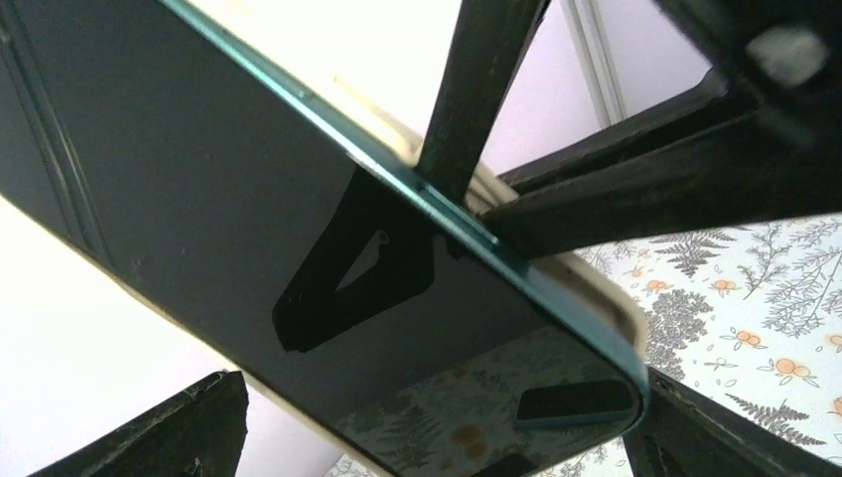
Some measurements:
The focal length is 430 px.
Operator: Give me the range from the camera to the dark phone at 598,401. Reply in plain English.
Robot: Its depth is about 8.4 centimeters.
